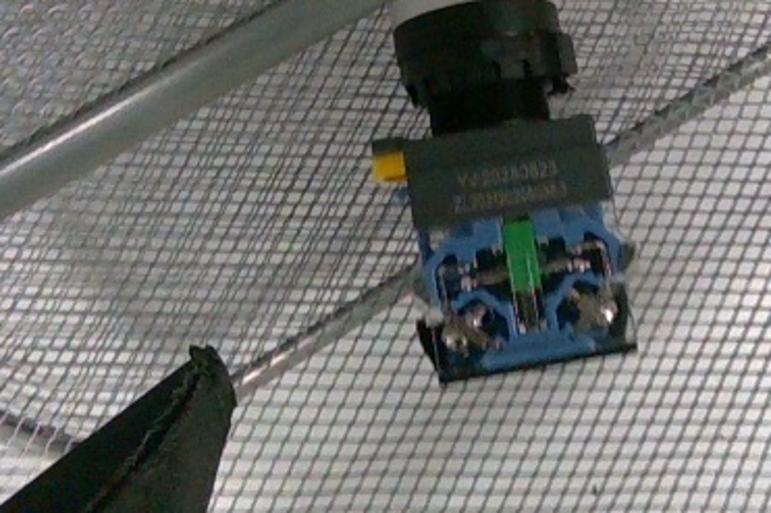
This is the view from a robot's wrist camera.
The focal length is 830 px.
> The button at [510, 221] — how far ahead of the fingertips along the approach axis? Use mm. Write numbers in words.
Forty millimetres
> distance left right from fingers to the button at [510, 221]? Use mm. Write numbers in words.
Four millimetres left
